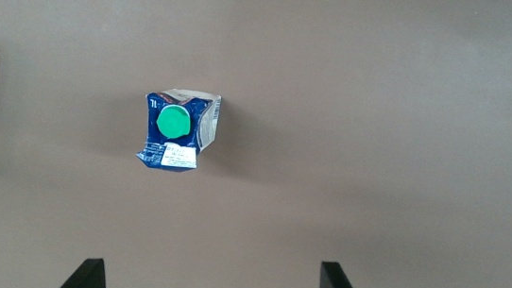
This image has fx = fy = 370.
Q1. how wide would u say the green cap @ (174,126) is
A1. 3.4 cm.

